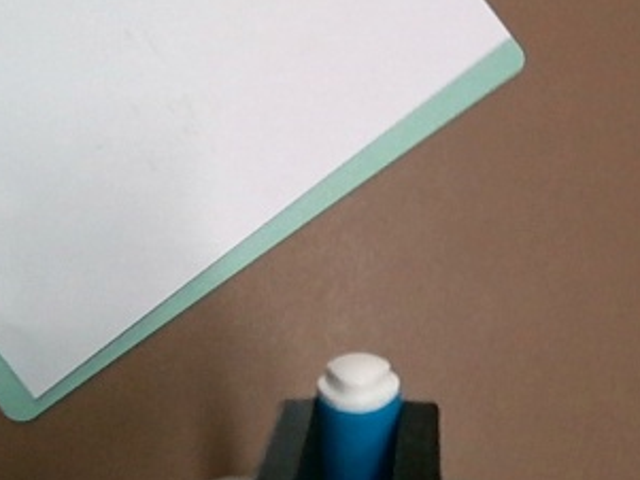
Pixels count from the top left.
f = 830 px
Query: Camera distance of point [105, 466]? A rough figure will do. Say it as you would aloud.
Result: forty centimetres
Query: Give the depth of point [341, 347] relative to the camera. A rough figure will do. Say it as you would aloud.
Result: forty-one centimetres
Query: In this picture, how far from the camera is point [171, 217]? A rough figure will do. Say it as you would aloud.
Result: forty-one centimetres
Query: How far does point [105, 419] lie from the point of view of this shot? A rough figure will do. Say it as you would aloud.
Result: forty centimetres
